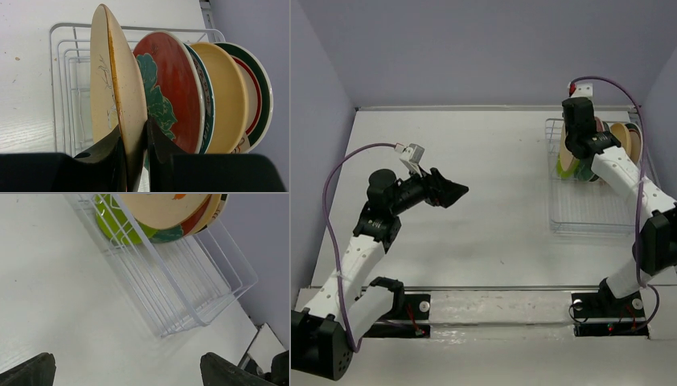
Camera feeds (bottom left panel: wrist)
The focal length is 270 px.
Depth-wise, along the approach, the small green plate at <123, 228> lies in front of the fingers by 373 mm.
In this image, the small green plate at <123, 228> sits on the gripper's left.
